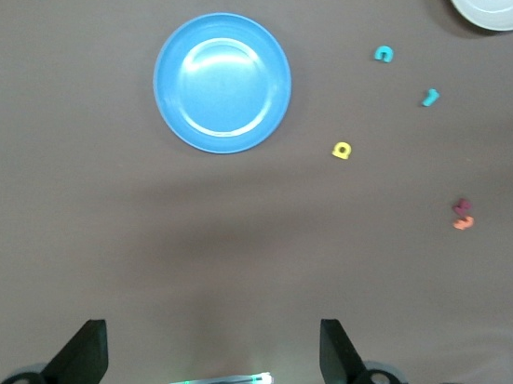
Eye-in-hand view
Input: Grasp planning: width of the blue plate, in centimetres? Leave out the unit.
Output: 20.0
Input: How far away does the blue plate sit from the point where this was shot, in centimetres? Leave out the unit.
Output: 53.4
